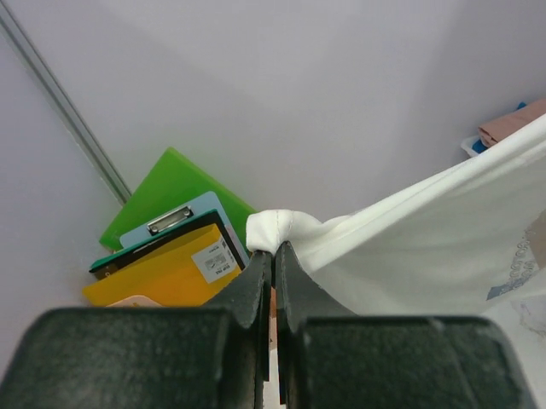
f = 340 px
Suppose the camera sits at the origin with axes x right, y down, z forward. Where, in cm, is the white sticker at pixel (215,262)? (-10.7, 9.7, 57.5)
